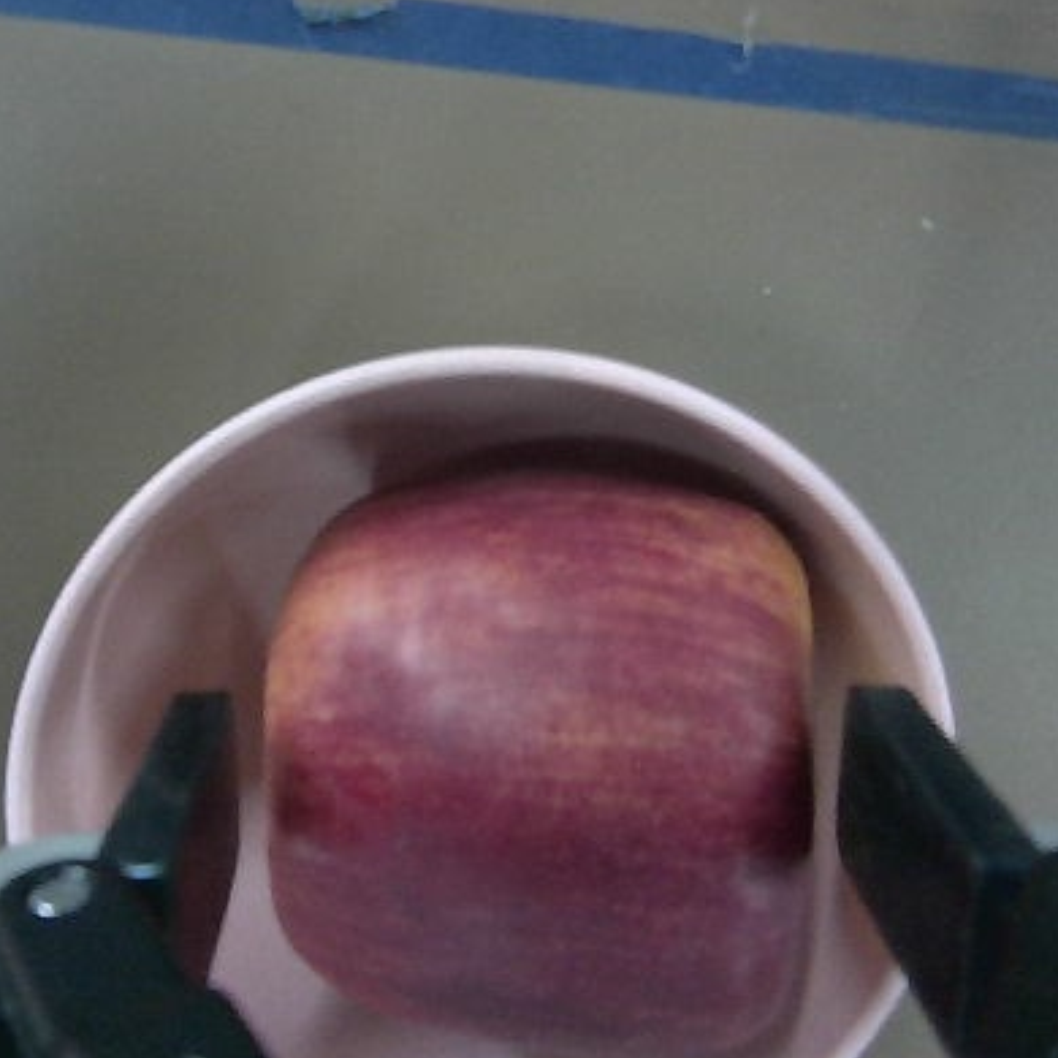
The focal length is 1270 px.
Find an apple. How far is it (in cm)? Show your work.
Position in the image: (541, 801)
Edges: (524, 1042), (553, 468)
Size in pixels = sqrt((553 - 524)^2 + (1042 - 468)^2) = 575 px
True size ≈ 6.8 cm
Distance = focal length * true size / size in pixels = 1270 * 6.8 / 575 = 15.0 cm
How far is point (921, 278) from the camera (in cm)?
20.6
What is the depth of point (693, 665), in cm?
14.0
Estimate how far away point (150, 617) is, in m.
0.17
